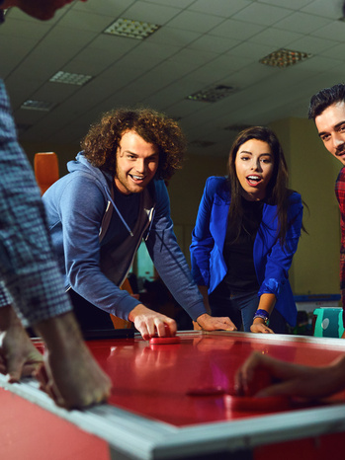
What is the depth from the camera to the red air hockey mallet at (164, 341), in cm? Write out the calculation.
Edge pixels: (149, 341), (180, 340)
Real size parallel to the image plane ≈ 9.6 cm
Size in pixels = √((180 − 149)² + (341 − 340)²) = 31 px
Focal length ≈ 580 px
Depth = focal length × real size / size in pixels = 580 × 9.6 / 31 = 179.6 cm
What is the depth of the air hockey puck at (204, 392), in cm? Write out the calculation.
Edge pixels: (186, 393), (227, 390)
Real size parallel to the image plane ≈ 6.2 cm
Size in pixels = √((227 − 186)² + (393 − 390)²) = 41 px
Depth = focal length × real size / size in pixels = 580 × 6.2 / 41 = 87.7 cm
